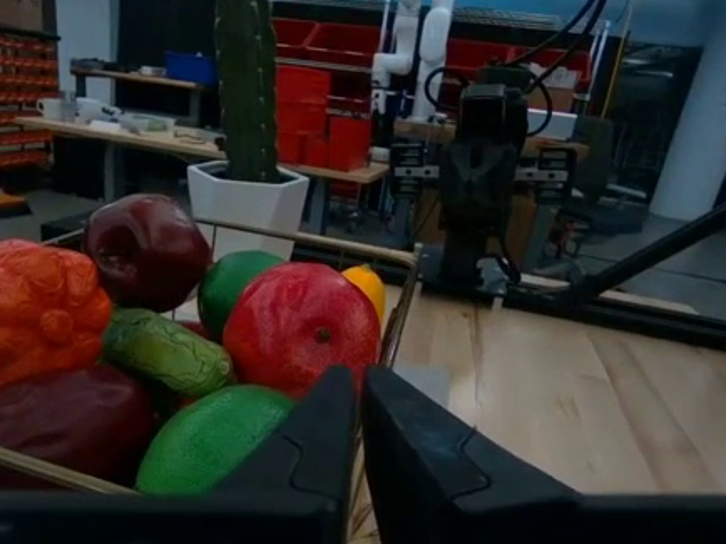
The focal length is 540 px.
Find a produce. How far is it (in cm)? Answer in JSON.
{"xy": [19, 303], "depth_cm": 23.6}
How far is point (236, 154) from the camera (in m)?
0.617
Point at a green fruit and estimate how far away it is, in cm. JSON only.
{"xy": [231, 275], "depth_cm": 34.2}
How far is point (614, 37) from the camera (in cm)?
377.8
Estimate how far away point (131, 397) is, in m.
0.243
